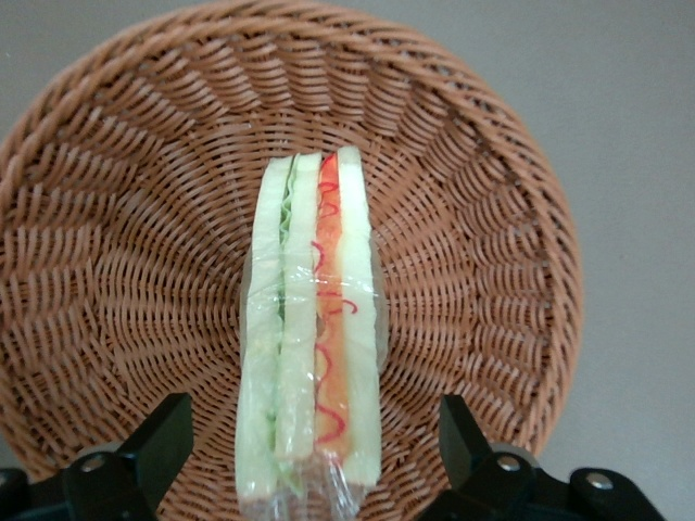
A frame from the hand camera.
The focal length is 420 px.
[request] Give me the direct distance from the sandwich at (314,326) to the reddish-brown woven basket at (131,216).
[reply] about 0.144 m
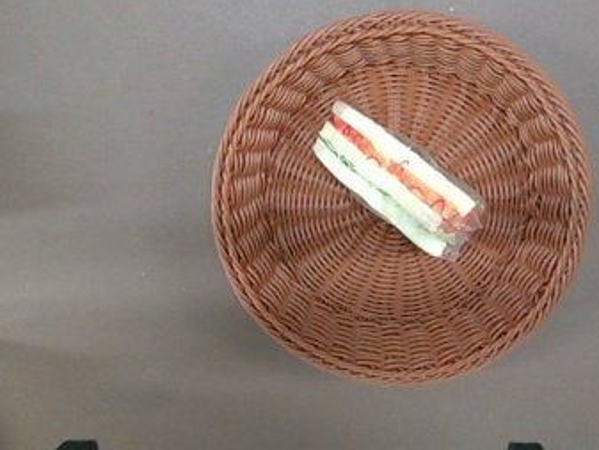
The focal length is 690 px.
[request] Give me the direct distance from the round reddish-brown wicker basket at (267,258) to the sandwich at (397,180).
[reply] about 0.149 m
